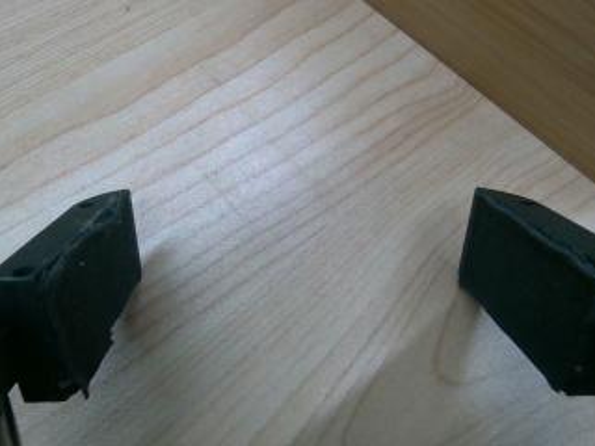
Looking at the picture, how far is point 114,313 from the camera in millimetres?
78

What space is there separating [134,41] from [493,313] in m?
0.13

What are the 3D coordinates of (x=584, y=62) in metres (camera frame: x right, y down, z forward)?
(0.068, -0.038, 0.100)

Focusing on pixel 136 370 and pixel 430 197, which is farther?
pixel 430 197

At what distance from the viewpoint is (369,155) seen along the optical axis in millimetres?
116

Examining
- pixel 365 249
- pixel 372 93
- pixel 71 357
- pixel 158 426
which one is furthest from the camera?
pixel 372 93

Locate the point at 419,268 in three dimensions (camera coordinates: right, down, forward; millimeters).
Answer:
(30, 11, 103)

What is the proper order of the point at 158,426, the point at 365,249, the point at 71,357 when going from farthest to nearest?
the point at 365,249 > the point at 158,426 > the point at 71,357

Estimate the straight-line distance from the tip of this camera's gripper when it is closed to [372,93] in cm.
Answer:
4.8

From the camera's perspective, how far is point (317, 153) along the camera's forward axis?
115 mm

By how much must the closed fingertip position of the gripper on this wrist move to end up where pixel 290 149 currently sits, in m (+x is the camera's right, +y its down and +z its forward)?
(-0.005, -0.023, 0.003)

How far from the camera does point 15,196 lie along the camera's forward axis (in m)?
0.10

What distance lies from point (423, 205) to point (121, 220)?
0.248ft

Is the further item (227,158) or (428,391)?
(227,158)

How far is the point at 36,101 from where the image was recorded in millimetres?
117

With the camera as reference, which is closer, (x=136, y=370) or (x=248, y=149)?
(x=136, y=370)

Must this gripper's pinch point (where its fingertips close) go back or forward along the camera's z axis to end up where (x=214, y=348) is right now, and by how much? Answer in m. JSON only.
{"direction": "back", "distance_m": 0.021}

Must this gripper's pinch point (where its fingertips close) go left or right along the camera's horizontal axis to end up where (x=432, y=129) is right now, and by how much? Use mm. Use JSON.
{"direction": "right", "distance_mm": 36}

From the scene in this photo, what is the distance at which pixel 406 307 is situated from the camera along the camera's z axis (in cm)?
9.9

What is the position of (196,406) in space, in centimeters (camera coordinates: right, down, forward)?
(-2.2, 4.0, 8.6)

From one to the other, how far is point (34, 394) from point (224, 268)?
0.155 ft

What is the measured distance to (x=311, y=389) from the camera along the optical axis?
8.9 centimetres

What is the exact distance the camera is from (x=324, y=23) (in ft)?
0.45

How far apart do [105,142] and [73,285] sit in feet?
0.20

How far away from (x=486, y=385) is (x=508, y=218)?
0.04 meters

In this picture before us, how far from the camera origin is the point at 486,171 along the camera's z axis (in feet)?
0.38
